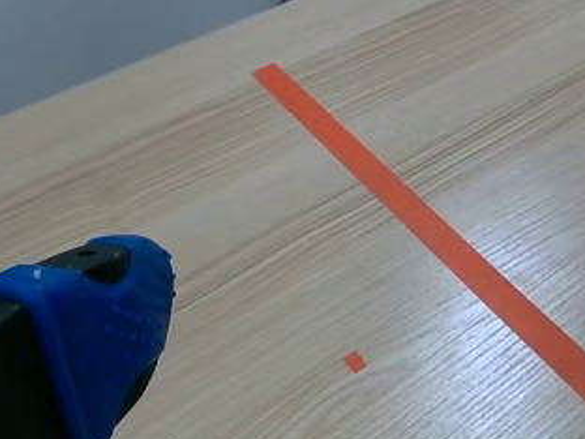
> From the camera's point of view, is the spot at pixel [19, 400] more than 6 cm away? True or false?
True
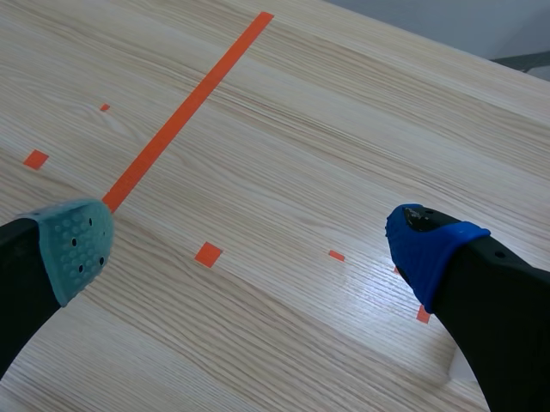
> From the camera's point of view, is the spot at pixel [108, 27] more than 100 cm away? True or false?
False
